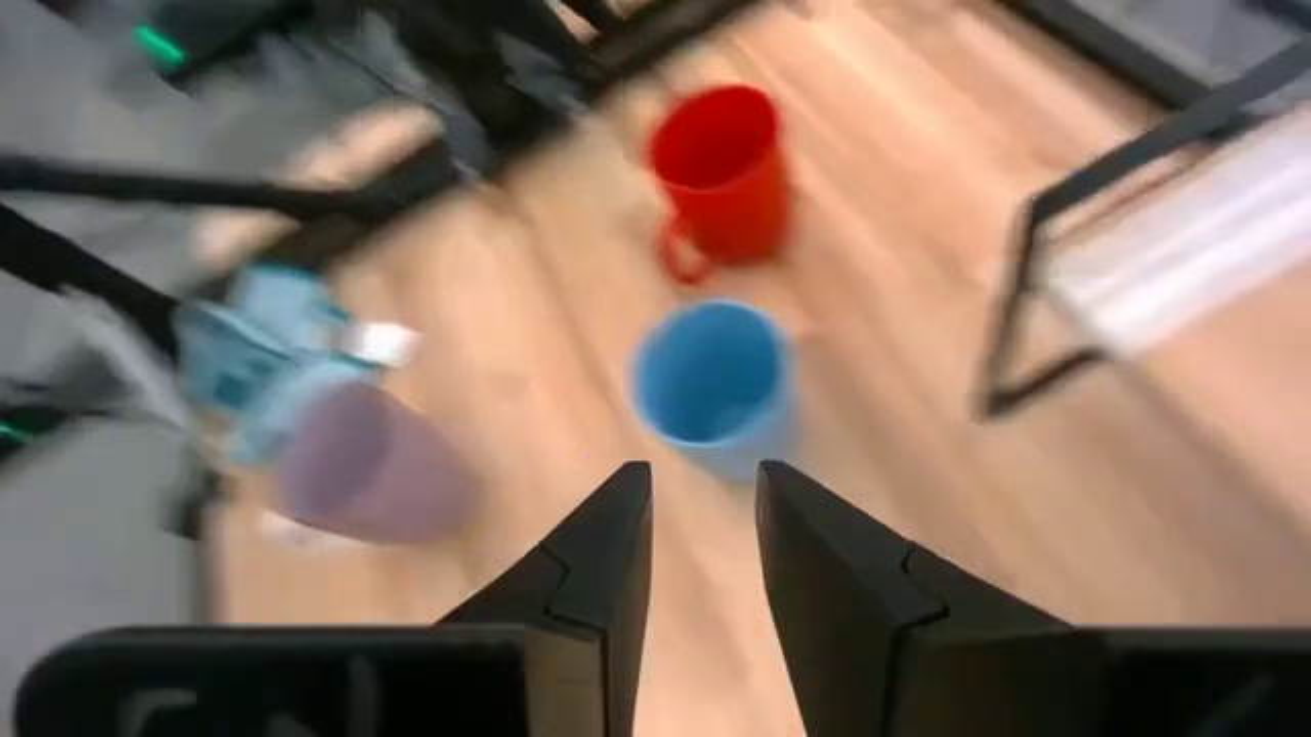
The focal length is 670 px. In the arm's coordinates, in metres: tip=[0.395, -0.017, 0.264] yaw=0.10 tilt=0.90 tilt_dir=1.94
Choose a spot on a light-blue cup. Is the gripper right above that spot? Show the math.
Light-blue cup: pixel (711, 375)
Where the gripper would land: (846, 653)
Error right in the image: about -0.051 m
Error up in the image: about 0.144 m
Image right, in the arm's axes = (cos(yaw), sin(yaw)) = (cos(0.10), sin(0.10)) = (0.995, 0.100)
Image up, in the arm's axes = (-sin(yaw), cos(yaw)) = (-0.100, 0.995)
Move = error right * image right + error up * image up = -0.051 * (0.995, 0.100) + 0.144 * (-0.100, 0.995) = (-0.065, 0.138) m
Goal = tip + move = (0.395, -0.017) + (-0.065, 0.138) = (0.330, 0.121) m
Length of the move = sqrt((-0.065)^2 + 0.138^2) = 0.153 m
Lined up (within 0.02 m)? 0.153 >= 0.02, so no
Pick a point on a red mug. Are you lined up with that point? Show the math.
Red mug: pixel (717, 156)
Where the gripper would land: (846, 653)
Error right in the image: about -0.037 m
Error up in the image: about 0.302 m
Image right, in the arm's axes = (cos(yaw), sin(yaw)) = (cos(0.10), sin(0.10)) = (0.995, 0.100)
Image up, in the arm's axes = (-sin(yaw), cos(yaw)) = (-0.100, 0.995)
Move = error right * image right + error up * image up = -0.037 * (0.995, 0.100) + 0.302 * (-0.100, 0.995) = (-0.067, 0.297) m
Goal = tip + move = (0.395, -0.017) + (-0.067, 0.297) = (0.328, 0.280) m
Length of the move = sqrt((-0.067)^2 + 0.297^2) = 0.304 m
Lined up (within 0.02 m)? 0.304 >= 0.02, so no
